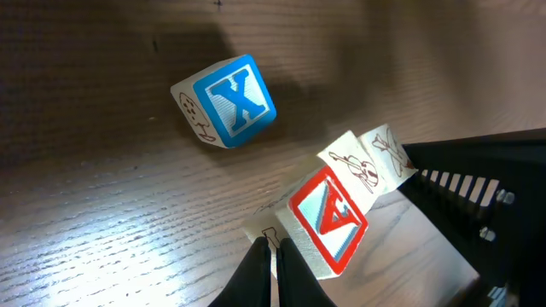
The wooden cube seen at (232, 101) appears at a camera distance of 11.3 centimeters.
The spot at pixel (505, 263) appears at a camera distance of 11.8 centimeters.
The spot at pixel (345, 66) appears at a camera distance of 19.1 centimeters.
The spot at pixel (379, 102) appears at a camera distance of 21.8 centimeters.
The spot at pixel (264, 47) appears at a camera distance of 15.2 centimeters.
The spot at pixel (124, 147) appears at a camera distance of 11.9 centimeters.
